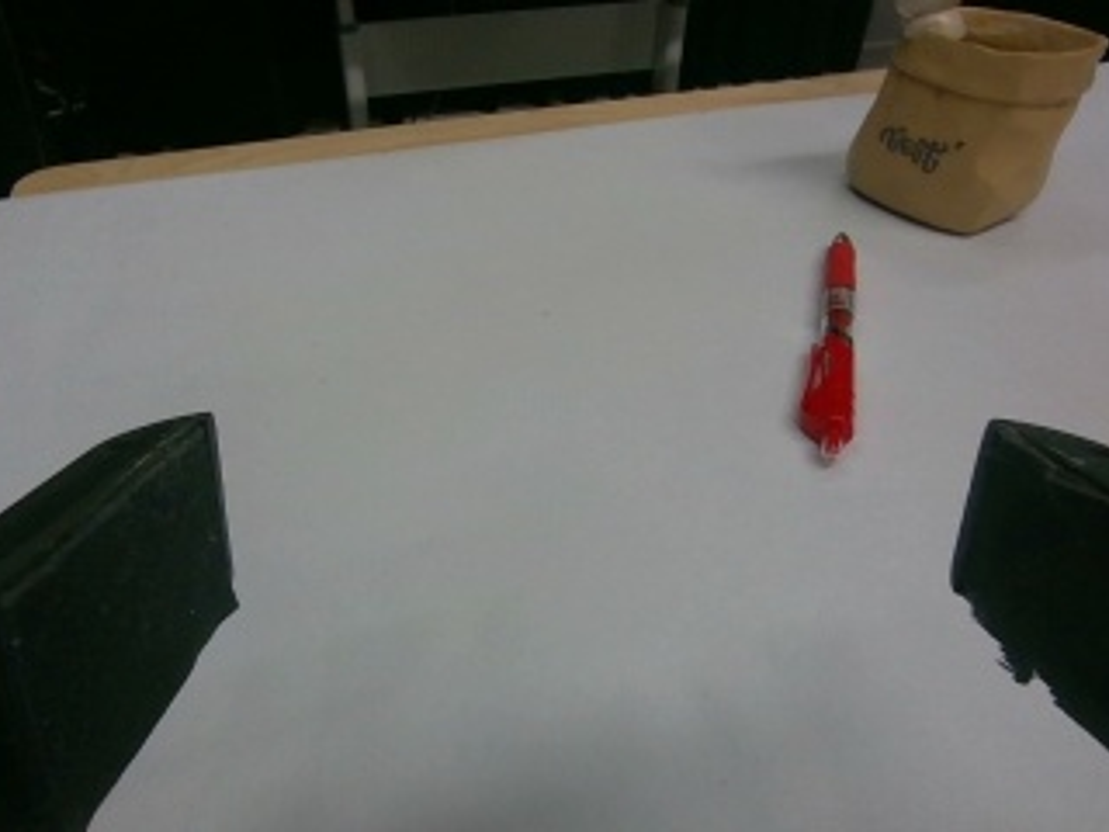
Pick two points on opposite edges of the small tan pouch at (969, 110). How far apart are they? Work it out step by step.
Physical size ≈ 7.8 cm
Edges: (889, 72), (1054, 151)
Apparent size = √((1054 - 889)² + (151 - 72)²) = 183 px
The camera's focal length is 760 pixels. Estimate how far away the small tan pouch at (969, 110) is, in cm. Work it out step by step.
Distance from the camera = focal length × physical size / apparent size = 760 × 7.8 / 183 = 32.4 cm
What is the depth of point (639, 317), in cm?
28.7
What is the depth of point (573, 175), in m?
0.39
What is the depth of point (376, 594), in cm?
18.9
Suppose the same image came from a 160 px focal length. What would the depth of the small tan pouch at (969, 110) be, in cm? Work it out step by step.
Distance from the camera = focal length × physical size / apparent size = 160 × 7.8 / 183 = 6.8 cm
